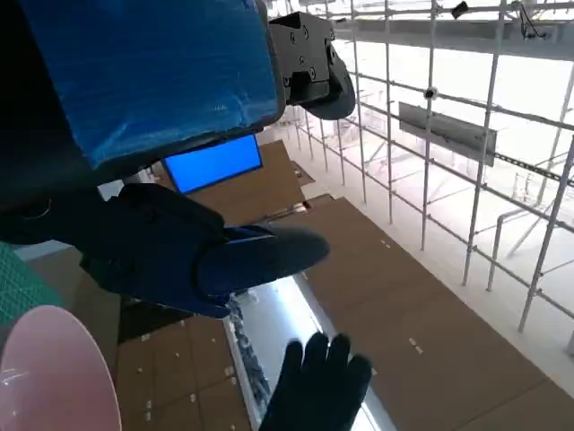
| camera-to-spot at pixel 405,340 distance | 2.52 m. |
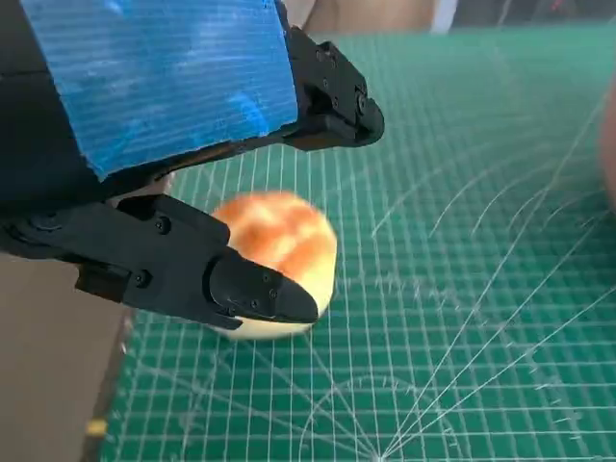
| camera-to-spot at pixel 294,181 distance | 0.26 m. |
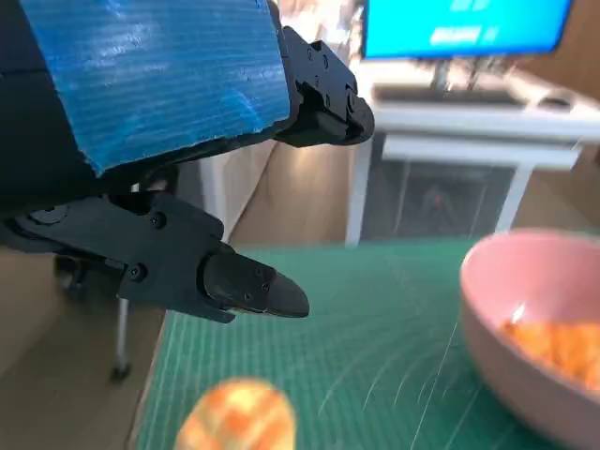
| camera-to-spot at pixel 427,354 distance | 0.33 m. |
